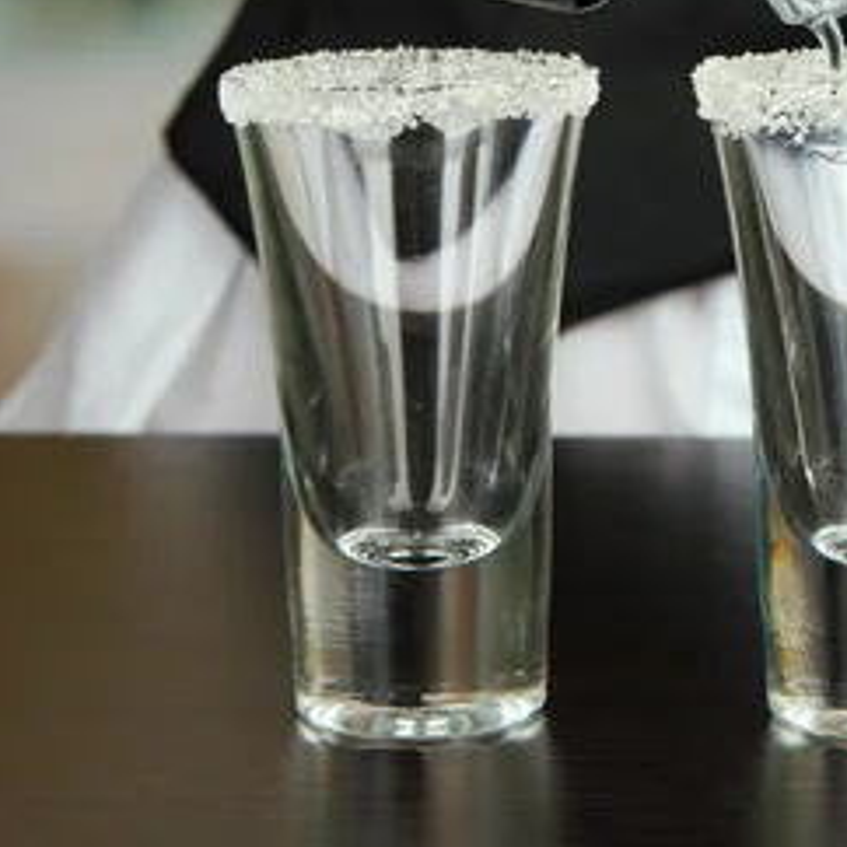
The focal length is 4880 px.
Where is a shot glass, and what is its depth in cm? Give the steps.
Pixel: (411, 372)
Endpoints: (411, 50), (418, 736)
Span in pixels = √((418 - 411)² + (736 - 50)²) = 686 px
Real span ≈ 8.9 cm
Depth = focal length × real span / span in pixels = 4880 × 8.9 / 686 = 63.3 cm
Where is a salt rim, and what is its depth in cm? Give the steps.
Pixel: (407, 89)
Endpoints: (218, 96), (596, 85)
Span in pixels = √((596 - 218)² + (96 - 85)²) = 378 px
Real span ≈ 4.9 cm
Depth = focal length × real span / span in pixels = 4880 × 4.9 / 378 = 63.3 cm
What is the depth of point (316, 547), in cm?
63.5
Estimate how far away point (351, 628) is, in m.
0.63
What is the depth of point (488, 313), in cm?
62.8
